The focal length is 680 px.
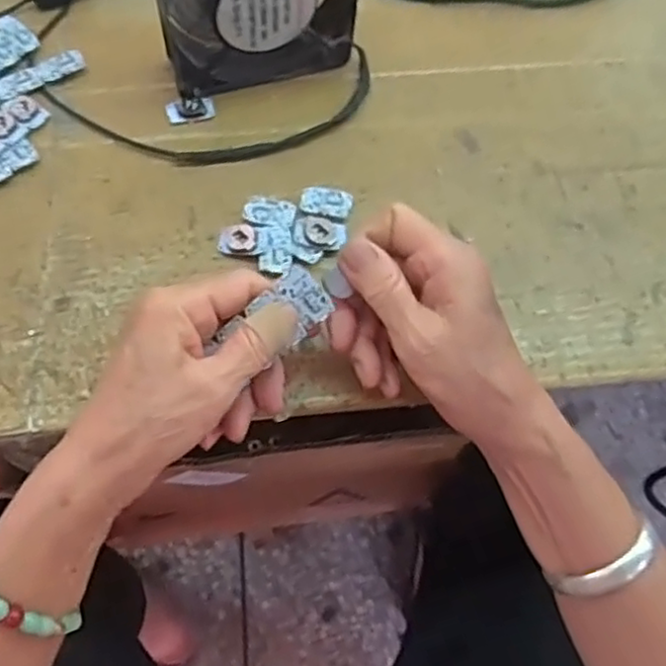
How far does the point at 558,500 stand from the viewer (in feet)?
1.088

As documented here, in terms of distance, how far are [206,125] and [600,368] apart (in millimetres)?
273

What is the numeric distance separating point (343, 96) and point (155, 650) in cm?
82.2

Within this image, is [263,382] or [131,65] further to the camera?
[131,65]

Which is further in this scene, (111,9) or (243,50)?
(111,9)

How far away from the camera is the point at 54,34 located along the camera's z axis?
0.441 m

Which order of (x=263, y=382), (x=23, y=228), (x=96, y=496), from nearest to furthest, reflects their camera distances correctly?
1. (x=96, y=496)
2. (x=263, y=382)
3. (x=23, y=228)

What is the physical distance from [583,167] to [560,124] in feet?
0.120

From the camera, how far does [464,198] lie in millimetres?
417

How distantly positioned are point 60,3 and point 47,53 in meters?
0.050

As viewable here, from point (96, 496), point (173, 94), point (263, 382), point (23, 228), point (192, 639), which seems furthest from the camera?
point (192, 639)

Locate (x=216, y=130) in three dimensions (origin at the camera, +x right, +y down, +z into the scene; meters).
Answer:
(-0.074, -0.129, 0.419)

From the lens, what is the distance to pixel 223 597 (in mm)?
1009

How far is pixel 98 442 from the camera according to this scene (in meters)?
0.277

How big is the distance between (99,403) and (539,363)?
0.756 feet

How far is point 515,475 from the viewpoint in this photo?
342 mm

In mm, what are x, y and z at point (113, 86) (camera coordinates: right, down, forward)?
(-146, -163, 429)

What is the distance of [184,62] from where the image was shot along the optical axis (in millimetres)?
404

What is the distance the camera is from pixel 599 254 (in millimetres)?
408

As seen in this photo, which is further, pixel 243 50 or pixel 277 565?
pixel 277 565

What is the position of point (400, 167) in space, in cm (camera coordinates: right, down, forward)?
(4.3, -10.5, 42.4)

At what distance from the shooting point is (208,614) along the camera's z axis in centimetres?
99.6

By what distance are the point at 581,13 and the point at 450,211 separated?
0.223 m
